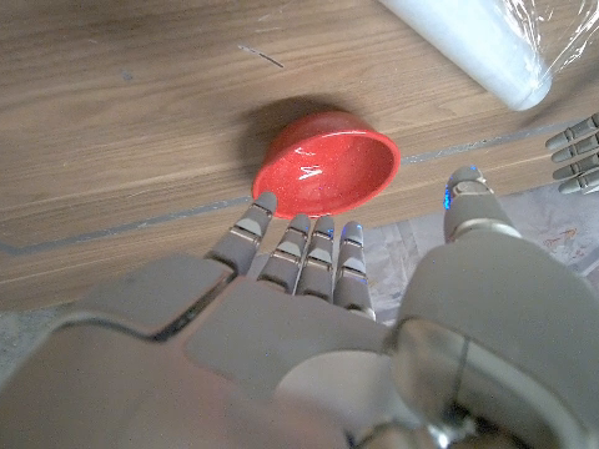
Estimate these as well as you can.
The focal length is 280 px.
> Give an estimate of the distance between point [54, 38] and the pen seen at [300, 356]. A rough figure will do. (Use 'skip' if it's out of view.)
skip
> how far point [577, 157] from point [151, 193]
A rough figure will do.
approx. 57 centimeters
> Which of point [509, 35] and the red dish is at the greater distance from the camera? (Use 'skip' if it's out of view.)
the red dish
